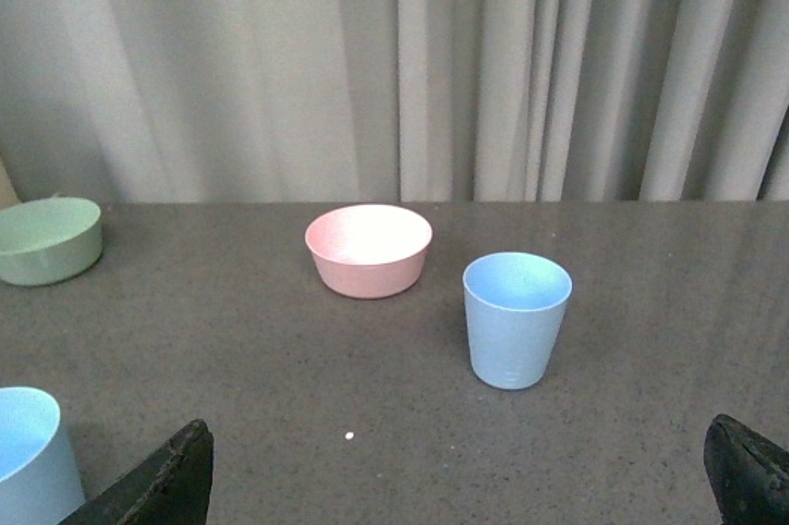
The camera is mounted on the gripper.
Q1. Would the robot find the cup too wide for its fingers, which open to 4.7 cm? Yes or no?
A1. yes

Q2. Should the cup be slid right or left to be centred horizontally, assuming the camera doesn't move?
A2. left

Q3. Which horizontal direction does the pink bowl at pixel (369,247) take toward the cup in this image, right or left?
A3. right

